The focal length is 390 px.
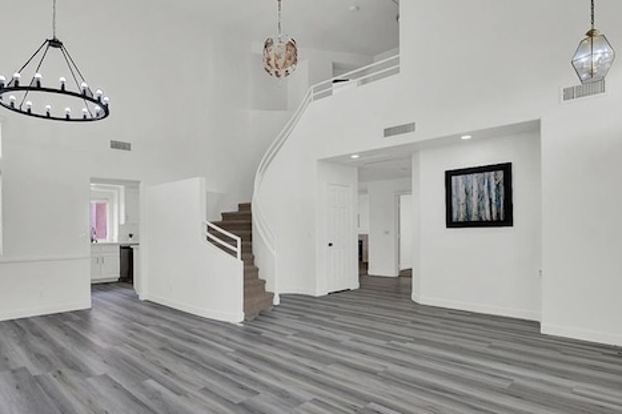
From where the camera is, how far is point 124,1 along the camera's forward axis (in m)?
7.58

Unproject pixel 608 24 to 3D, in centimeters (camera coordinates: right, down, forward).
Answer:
(360, -224, 511)

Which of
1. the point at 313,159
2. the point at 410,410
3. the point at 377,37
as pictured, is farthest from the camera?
the point at 377,37

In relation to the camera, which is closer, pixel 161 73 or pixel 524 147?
pixel 524 147

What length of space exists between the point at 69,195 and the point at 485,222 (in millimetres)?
7290

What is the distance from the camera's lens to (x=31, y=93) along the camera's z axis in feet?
20.1

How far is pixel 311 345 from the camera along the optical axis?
4.85 metres

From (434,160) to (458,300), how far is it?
2523 mm

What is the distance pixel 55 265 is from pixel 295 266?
15.1 feet

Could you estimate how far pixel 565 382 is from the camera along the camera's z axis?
154 inches

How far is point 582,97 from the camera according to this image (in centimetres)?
526

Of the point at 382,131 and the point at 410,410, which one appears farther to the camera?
the point at 382,131

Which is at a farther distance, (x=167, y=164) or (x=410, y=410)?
(x=167, y=164)

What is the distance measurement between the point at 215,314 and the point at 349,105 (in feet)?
15.0

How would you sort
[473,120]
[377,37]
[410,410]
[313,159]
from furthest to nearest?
[377,37]
[313,159]
[473,120]
[410,410]

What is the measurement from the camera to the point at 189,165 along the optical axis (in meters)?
8.61

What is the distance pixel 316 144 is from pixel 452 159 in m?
2.60

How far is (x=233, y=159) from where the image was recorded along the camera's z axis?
31.6 feet

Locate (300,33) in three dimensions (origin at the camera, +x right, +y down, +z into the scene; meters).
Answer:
(-0.32, -4.55, 10.08)

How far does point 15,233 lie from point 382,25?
9.41 metres

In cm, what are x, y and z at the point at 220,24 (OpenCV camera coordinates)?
(-229, -457, 938)

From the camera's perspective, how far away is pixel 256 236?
25.8ft

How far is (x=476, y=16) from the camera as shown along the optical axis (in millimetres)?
6118
